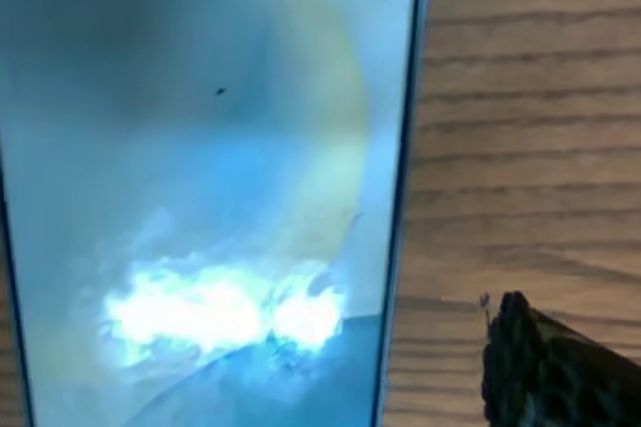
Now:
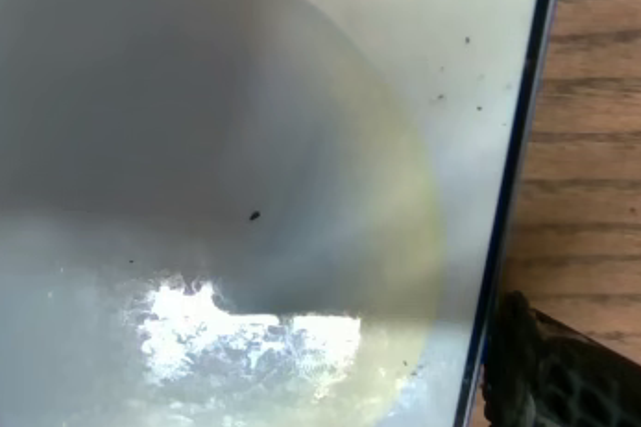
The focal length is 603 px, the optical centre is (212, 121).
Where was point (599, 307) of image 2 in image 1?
[482, 166]
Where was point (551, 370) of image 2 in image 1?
on the gripper
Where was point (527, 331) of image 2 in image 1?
on the gripper
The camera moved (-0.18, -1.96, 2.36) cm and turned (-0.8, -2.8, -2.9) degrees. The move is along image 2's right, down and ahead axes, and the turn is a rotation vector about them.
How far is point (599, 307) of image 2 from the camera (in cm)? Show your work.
In image 1: (482, 166)
Lens distortion: small
Without the rotation = (482, 166) rotated by (0.8, 2.8, 2.9) degrees = (515, 173)
Shift in y = 173 - 307 = -134 px
Pixels from centre = 173 - 121 = 52 px
Depth = (focal length * move down - pixels from centre * move ahead) / shift = (603 * (-1.96) - 52 * 2.36) / (-134) = (-1181.88 - 122.72) / (-134) = -1304.6 / (-134) = 9.7 cm
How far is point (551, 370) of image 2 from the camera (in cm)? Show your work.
In image 1: it moves with the camera, so can't triangulate
Depth by eye: about 8.1 cm
